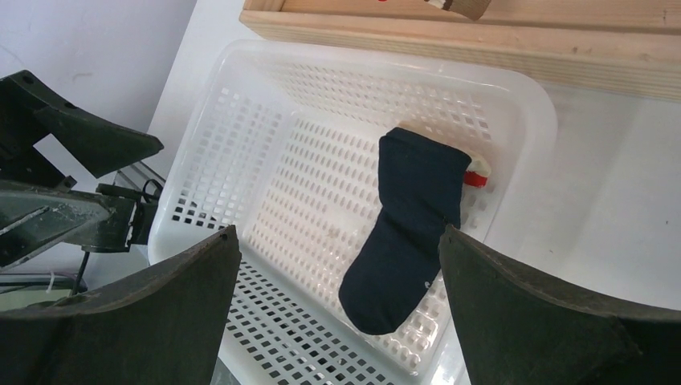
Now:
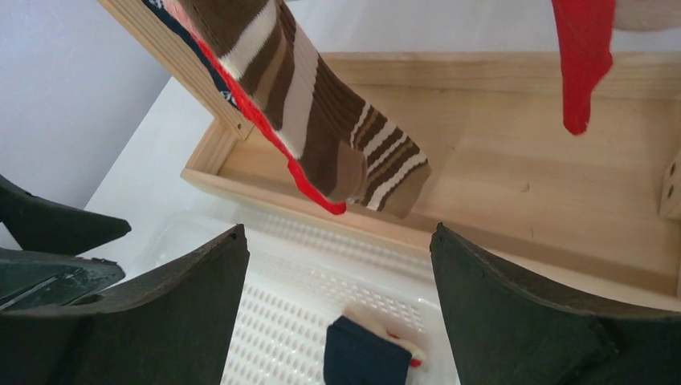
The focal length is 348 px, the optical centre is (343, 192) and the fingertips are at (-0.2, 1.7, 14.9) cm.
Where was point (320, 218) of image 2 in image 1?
[377, 34]
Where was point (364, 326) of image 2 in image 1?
[418, 133]
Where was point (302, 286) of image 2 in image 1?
[359, 112]
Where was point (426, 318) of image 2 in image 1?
[491, 115]
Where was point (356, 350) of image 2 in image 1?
[410, 158]
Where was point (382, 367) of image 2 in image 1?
[436, 173]
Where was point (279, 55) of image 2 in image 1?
out of view
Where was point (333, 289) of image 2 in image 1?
[388, 102]
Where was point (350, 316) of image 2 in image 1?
[405, 127]
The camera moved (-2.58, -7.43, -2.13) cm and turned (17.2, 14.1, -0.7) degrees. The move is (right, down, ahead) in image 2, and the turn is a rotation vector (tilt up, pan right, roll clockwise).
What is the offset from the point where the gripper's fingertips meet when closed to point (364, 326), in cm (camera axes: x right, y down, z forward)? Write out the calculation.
In image 1: (418, 133)
Lens distortion: small
Without the rotation = (418, 133) rotated by (-17.2, -14.1, 0.7) degrees = (331, 239)
Parallax in y = 239 - 326 = -87 px
Pixels from centre = 239 - 192 = 47 px
Depth = (focal length * move down - pixels from centre * move ahead) / parallax = (348 * (-7.43) - 47 * (-2.13)) / (-87) = (-2585.64 - (-100.11)) / (-87) = -2485.53 / (-87) = 28.6 cm
Right of the camera = (x - centre x) * depth / focal length = (364 - 343) * 28.6 / 348 = 1.7 cm
Down from the camera = (y - centre y) * depth / focal length = (326 - 192) * 28.6 / 348 = 11.0 cm
From the fingertips = (right, down, depth) - fingertips = (1.7, 11.0, 28.6) - (-0.2, 1.7, 14.9) = (1.9, 9.3, 13.7) cm
Is that point where the fingertips would close? no
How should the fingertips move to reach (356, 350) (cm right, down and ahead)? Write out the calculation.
In image 1: (410, 158)
Lens distortion: small
Without the rotation = (410, 158) rotated by (-17.2, -14.1, 0.7) degrees = (323, 264)
Parallax in y = 264 - 350 = -86 px
Pixels from centre = 264 - 192 = 72 px
Depth = (focal length * move down - pixels from centre * move ahead) / parallax = (348 * (-7.43) - 72 * (-2.13)) / (-86) = (-2585.64 - (-153.36)) / (-86) = -2432.28 / (-86) = 28.3 cm
Right of the camera = (x - centre x) * depth / focal length = (356 - 343) * 28.3 / 348 = 1.1 cm
Down from the camera = (y - centre y) * depth / focal length = (350 - 192) * 28.3 / 348 = 12.8 cm
From the fingertips = (right, down, depth) - fingertips = (1.1, 12.8, 28.3) - (-0.2, 1.7, 14.9) = (1.3, 11.1, 13.4) cm
Is that point where the fingertips would close? no
